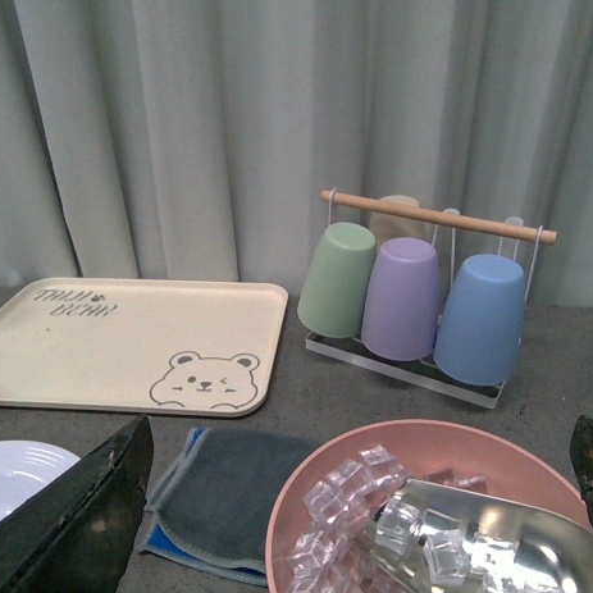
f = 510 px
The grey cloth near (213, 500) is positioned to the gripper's left.
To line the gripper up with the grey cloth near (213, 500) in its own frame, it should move 8.7 cm to the left and 27.0 cm down.
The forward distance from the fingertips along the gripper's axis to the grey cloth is 20.7 cm.
